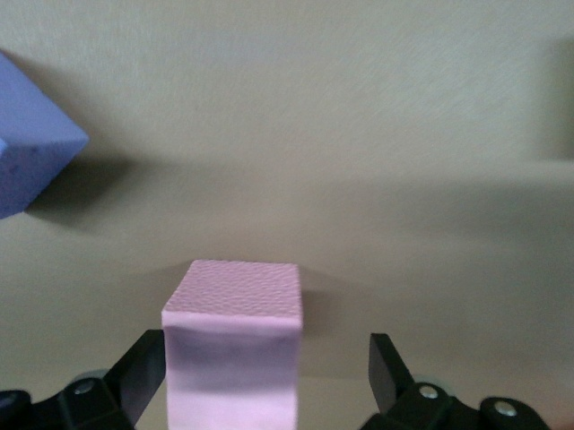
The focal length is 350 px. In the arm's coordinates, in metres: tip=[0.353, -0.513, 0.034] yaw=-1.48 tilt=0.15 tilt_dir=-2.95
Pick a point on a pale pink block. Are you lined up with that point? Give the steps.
Pale pink block: at (231, 318)
Spot straight below the gripper: (268, 350)
Offset right in the image ≈ -0.014 m
Offset up in the image ≈ 0.027 m
Image right, in the arm's axes = (cos(yaw), sin(yaw)) = (cos(-1.48), sin(-1.48)) = (0.091, -0.996)
Image up, in the arm's axes = (-sin(yaw), cos(yaw)) = (0.996, 0.091)
Move = offset right × image right + offset up × image up = -0.014 × (0.091, -0.996) + 0.027 × (0.996, 0.091) = (0.026, 0.016) m
Goal = tip + move = (0.353, -0.513) + (0.026, 0.016) = (0.379, -0.497) m
Distance to move = √(0.026² + 0.016²) = 0.031 m
Lined up (within 0.02 m)? 0.031 ≥ 0.02, so no
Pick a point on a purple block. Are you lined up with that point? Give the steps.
Purple block: at (40, 139)
Spot straight below the gripper: (268, 350)
Offset right in the image ≈ -0.094 m
Offset up in the image ≈ 0.099 m
Image right, in the arm's axes = (cos(yaw), sin(yaw)) = (cos(-1.48), sin(-1.48)) = (0.091, -0.996)
Image up, in the arm's axes = (-sin(yaw), cos(yaw)) = (0.996, 0.091)
Move = offset right × image right + offset up × image up = -0.094 × (0.091, -0.996) + 0.099 × (0.996, 0.091) = (0.090, 0.103) m
Goal = tip + move = (0.353, -0.513) + (0.090, 0.103) = (0.443, -0.410) m
Distance to move = √(0.090² + 0.103²) = 0.137 m
Lined up (within 0.02 m)? 0.137 ≥ 0.02, so no
